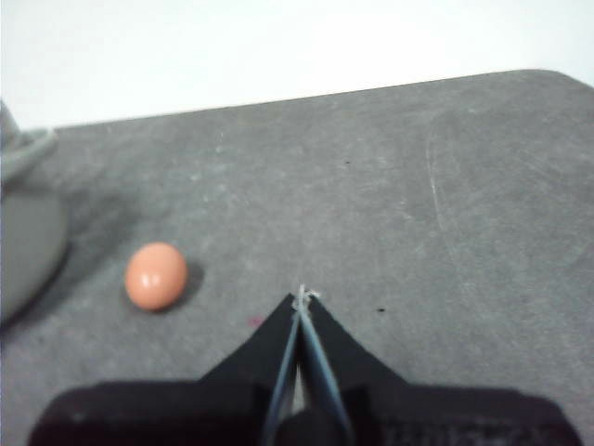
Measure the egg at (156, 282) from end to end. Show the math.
Real span: about 5.3 cm
Endpoints: (156, 242), (156, 310)
Span in pixels = 310 - 242 = 68 px
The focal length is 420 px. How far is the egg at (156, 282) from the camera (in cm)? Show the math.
Distance from the camera = focal length * real span / span in pixels = 420 * 5.3 / 68 = 32.7 cm
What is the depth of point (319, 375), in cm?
9.3
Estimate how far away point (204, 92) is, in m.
0.712
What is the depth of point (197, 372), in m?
0.267
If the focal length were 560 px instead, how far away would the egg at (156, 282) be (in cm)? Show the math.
Distance from the camera = focal length * real span / span in pixels = 560 * 5.3 / 68 = 43.6 cm
